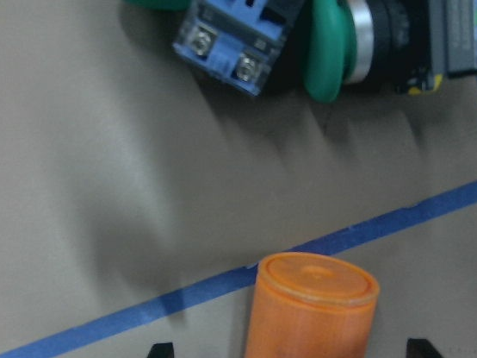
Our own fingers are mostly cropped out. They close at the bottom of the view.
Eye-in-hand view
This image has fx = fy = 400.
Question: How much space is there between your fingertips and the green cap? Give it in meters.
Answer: 0.114 meters.

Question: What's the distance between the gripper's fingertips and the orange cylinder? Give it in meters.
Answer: 0.027 meters.

